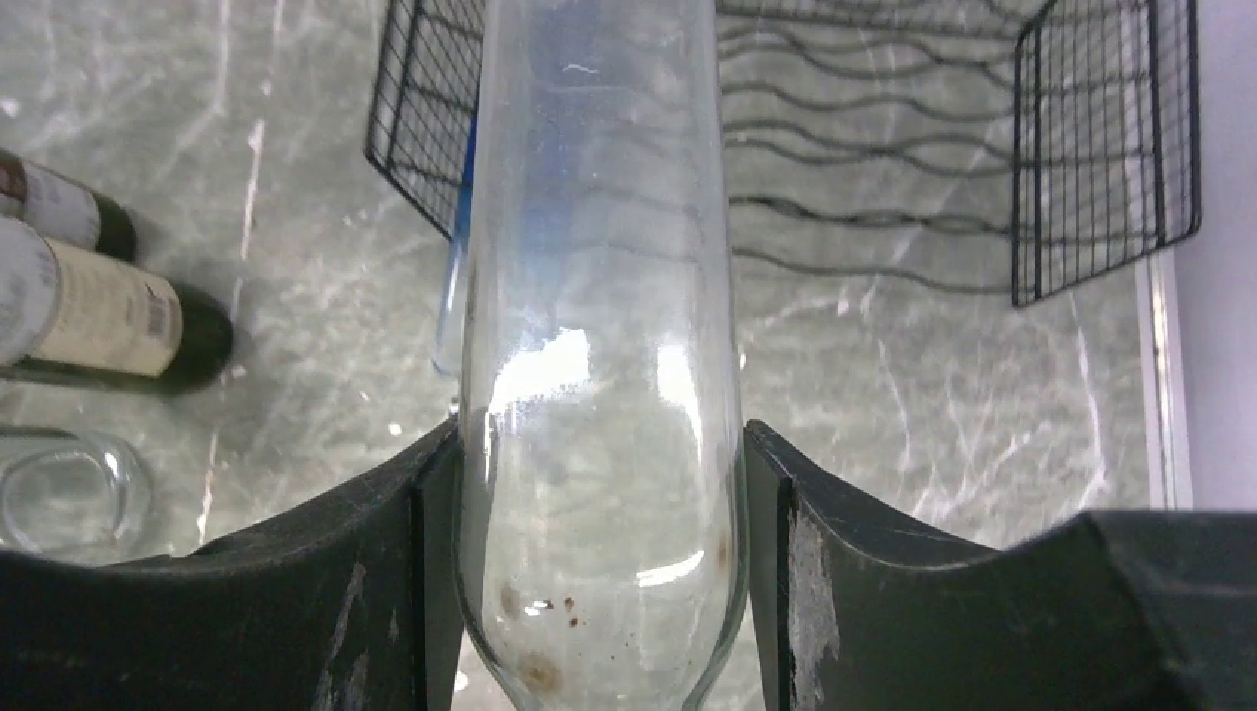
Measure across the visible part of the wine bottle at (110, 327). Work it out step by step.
Actual size ≈ 6.9 cm
Endpoints: (104, 386), (119, 261)
Size in pixels = sqrt((119 - 104)^2 + (386 - 261)^2) = 126 px
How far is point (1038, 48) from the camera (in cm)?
44.7
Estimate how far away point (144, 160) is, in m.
0.442
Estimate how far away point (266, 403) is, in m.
0.415
